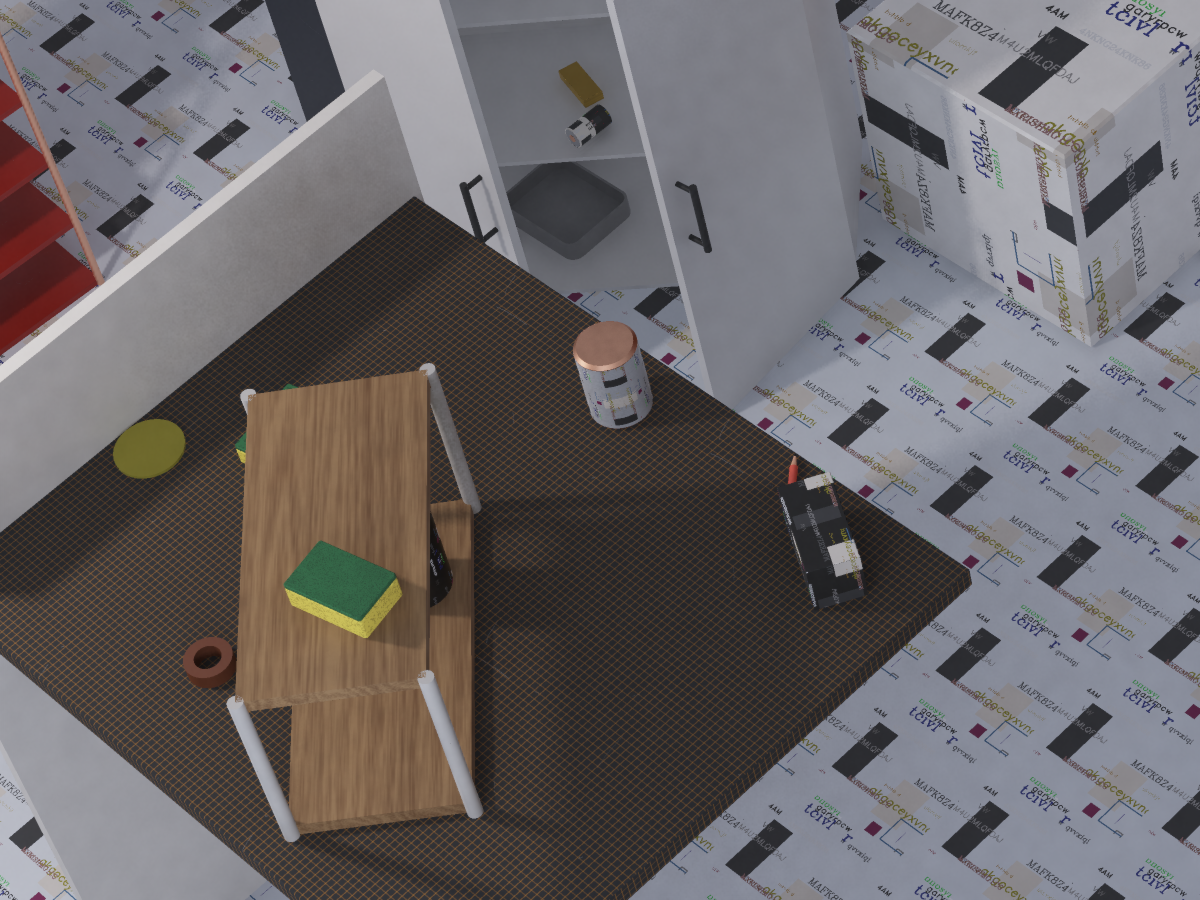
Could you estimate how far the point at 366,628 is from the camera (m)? 4.15
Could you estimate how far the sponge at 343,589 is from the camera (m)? 4.16
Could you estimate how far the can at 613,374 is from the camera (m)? 4.53
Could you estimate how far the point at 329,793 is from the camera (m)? 4.33
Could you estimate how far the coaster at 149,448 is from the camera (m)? 4.71
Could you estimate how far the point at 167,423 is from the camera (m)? 4.73
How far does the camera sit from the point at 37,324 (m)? 6.11
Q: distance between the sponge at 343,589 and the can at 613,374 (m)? 0.51
